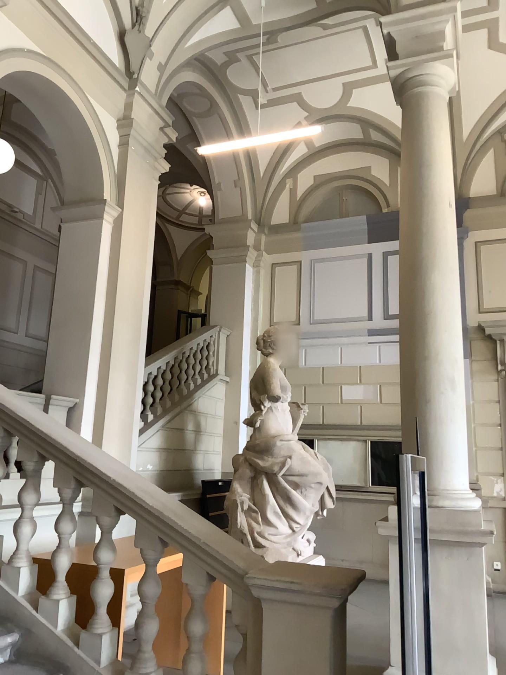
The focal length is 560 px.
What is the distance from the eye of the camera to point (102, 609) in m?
2.98

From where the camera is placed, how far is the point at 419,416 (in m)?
4.84

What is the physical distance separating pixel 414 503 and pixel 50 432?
195cm

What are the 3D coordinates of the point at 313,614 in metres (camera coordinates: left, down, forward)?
(-0.25, 1.17, 2.32)

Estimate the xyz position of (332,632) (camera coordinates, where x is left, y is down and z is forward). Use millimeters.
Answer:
(-336, 1267, 2359)

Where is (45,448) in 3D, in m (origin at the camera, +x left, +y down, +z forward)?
(1.13, 0.64, 3.06)

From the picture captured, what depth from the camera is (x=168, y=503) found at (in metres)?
2.75

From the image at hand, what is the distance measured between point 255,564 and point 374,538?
8.39 feet

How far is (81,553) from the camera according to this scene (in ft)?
12.2

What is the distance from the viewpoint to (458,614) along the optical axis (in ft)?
13.9

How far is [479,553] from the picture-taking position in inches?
171

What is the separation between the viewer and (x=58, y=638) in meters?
2.93

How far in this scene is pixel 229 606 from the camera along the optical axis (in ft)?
8.41

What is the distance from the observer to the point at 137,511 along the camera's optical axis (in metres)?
2.78
